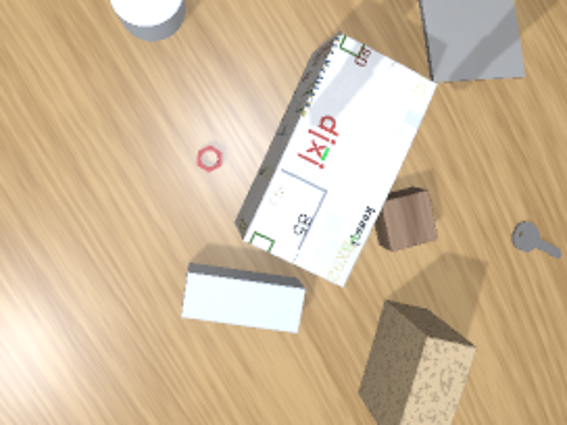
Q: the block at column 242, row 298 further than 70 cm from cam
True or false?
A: False
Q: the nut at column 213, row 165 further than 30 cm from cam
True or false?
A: True
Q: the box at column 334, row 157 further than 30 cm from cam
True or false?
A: True
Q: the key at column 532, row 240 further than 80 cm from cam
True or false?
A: False
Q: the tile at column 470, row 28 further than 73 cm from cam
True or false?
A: False
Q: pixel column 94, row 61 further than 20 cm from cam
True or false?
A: True
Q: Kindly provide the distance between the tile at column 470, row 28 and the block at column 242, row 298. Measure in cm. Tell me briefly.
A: Approximately 24.6 cm.
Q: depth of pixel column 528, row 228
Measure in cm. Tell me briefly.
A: 47.7 cm from the camera.
